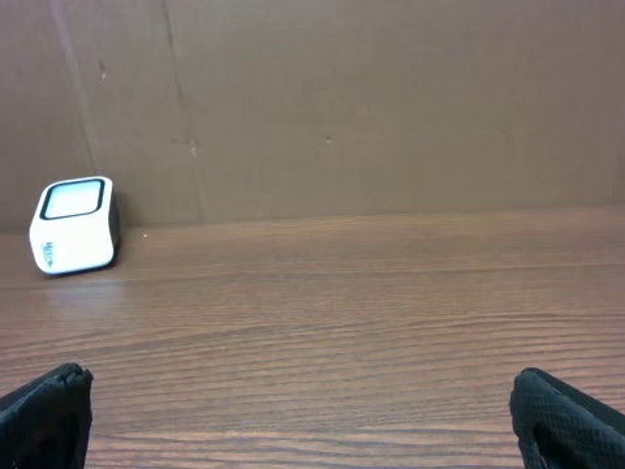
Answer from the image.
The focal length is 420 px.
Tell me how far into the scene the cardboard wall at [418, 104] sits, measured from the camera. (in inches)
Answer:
22.5 in
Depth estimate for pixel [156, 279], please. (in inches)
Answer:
19.8 in
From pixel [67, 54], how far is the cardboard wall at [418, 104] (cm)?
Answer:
47.0 cm
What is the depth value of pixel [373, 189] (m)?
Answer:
0.625 m
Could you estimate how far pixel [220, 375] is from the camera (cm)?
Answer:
35.5 cm
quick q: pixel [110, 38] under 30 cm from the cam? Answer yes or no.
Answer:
no
